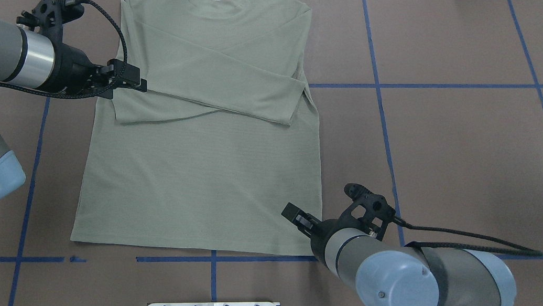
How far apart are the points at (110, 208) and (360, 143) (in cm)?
58.1
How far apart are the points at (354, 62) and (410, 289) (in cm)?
64.7
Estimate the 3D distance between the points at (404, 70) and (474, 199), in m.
0.341
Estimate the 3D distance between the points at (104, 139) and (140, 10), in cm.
36.5
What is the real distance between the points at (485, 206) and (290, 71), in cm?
52.1
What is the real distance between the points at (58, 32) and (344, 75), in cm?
66.5
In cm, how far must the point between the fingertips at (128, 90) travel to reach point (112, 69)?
12.1
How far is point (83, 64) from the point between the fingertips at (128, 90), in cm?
13.8
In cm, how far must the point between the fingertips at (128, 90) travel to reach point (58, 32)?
17.9
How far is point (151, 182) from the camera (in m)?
0.806
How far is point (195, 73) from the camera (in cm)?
90.1
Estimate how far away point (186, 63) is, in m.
0.911
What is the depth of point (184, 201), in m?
0.796
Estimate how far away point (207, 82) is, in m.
0.893
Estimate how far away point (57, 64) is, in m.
0.500
